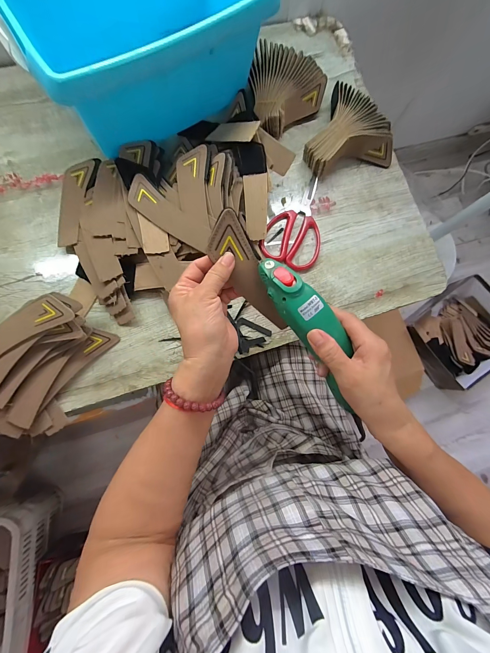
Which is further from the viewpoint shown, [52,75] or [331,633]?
[52,75]

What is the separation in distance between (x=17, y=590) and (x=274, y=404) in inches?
32.27

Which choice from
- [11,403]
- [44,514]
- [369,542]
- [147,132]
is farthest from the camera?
[44,514]

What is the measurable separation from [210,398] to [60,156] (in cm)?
49.2

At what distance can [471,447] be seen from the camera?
3.229ft

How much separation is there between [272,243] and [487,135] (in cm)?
136.8

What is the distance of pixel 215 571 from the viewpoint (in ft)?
0.60

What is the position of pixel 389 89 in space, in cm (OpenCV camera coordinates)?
(63.9, -104.8, 119.9)

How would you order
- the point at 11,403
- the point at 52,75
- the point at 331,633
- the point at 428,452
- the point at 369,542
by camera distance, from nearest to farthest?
the point at 331,633 → the point at 369,542 → the point at 428,452 → the point at 52,75 → the point at 11,403

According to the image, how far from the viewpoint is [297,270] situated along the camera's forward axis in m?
0.46

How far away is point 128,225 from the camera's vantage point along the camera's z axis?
0.40m

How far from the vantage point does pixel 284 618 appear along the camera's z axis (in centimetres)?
16.7

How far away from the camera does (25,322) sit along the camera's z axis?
1.135ft

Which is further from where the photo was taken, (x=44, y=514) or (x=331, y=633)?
(x=44, y=514)

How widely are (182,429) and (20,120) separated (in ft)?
1.95

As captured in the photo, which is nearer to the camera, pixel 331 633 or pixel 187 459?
pixel 331 633

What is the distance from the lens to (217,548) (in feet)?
0.66

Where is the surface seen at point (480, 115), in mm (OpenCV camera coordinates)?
(958, -861, 1104)

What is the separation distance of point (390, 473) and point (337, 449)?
17.3 centimetres

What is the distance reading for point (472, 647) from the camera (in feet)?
0.49

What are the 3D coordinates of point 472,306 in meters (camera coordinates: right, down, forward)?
(0.876, -0.076, 1.045)

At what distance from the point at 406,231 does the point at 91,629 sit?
615mm

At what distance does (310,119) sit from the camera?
1.691ft
